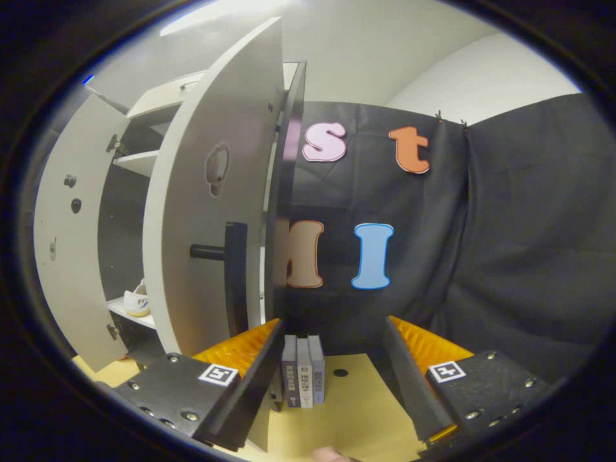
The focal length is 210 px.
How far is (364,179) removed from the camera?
0.862 m

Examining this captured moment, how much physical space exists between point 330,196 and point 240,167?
0.685 m

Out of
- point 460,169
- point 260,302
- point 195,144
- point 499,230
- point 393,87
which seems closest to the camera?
point 195,144

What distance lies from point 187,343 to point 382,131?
1.084 metres

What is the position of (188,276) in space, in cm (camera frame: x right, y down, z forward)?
(-8.6, 3.6, 12.6)

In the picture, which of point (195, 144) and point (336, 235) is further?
point (336, 235)

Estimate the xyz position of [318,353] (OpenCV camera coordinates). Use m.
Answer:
(0.020, 0.396, 0.491)

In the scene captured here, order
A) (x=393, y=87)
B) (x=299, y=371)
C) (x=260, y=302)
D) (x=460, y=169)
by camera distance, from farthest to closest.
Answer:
(x=393, y=87), (x=460, y=169), (x=299, y=371), (x=260, y=302)

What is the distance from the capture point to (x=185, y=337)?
0.107m

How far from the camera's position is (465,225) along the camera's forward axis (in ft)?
2.538

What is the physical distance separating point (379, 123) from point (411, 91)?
1.181m

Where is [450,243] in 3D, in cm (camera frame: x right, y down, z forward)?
(66.8, 6.4, 80.0)

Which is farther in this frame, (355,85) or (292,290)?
(355,85)

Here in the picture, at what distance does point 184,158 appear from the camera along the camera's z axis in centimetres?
10.9

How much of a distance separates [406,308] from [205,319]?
944 mm

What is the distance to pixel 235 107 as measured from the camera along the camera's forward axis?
0.163 metres

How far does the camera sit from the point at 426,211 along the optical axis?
81.5 cm

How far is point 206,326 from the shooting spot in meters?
0.143

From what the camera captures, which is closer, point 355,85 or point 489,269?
point 489,269

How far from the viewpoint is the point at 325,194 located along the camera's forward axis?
2.890 ft

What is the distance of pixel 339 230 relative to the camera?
2.866 feet

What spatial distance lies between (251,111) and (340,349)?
1.095 metres

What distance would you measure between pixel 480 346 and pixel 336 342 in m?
0.703
